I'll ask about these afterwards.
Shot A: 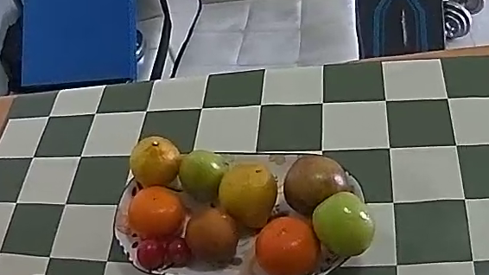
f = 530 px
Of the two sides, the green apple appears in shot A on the right.
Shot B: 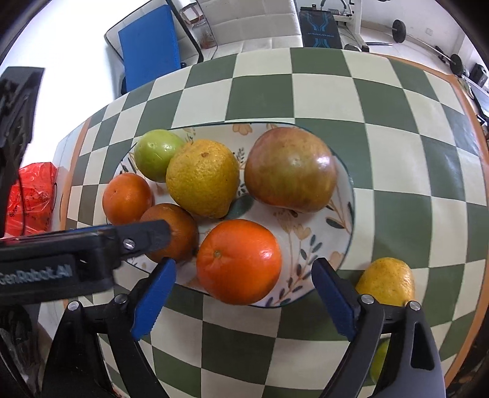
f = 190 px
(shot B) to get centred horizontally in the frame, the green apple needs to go right.
